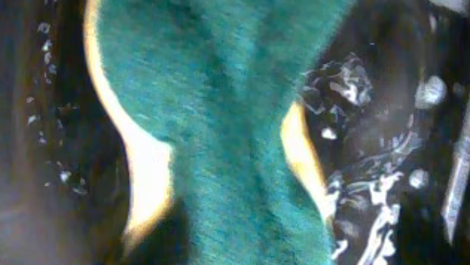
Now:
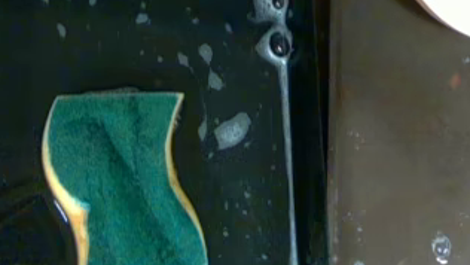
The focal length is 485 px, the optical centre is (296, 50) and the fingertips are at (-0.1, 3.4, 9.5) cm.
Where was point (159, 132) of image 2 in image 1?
[300, 54]
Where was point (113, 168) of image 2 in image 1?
[211, 97]
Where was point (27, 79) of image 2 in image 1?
out of view
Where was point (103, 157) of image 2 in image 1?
[196, 75]
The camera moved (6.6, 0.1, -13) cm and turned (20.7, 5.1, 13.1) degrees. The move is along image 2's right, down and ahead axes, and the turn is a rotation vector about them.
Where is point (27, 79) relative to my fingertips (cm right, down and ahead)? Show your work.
Same point in image 1: out of view, so can't triangulate
Estimated depth: about 26.3 cm
Right of the camera = (x - centre x) * depth / focal length = (27 - 296) * 26.3 / 485 = -14.6 cm
Down from the camera = (y - centre y) * depth / focal length = (79 - 50) * 26.3 / 485 = 1.6 cm
From the fingertips = (right, down, depth) - fingertips = (-14.6, 1.6, 26.3) - (-0.1, 3.4, 9.5) = (-14.5, -1.8, 16.8) cm
Is that point where the fingertips would close? no
